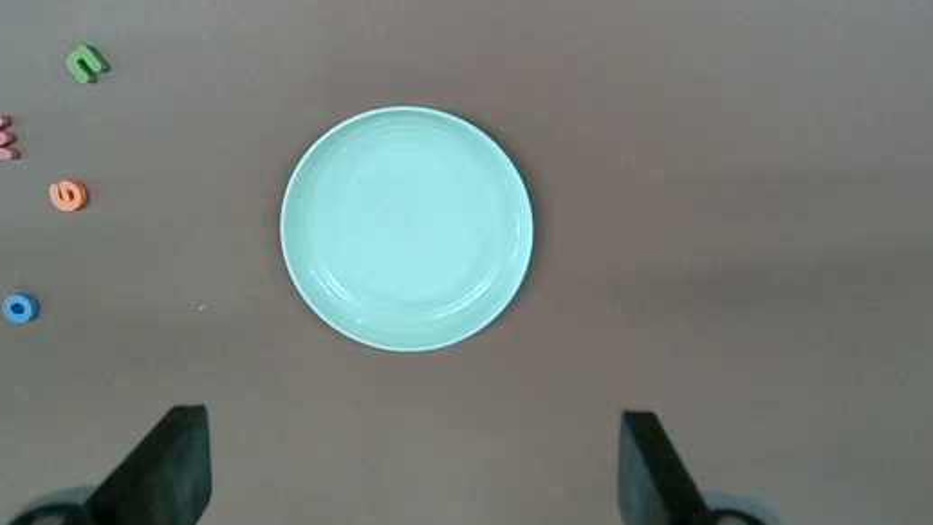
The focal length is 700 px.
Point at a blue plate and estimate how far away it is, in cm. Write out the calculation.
Location: (408, 222)
Edges: (280, 229), (531, 229)
Span in pixels = 531 − 280 = 251 px
Actual span ≈ 19.7 cm
Depth = focal length × actual span / span in pixels = 700 × 19.7 / 251 = 54.9 cm
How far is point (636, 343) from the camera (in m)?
0.586
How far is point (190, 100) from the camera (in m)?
0.557
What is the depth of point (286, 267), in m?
0.581
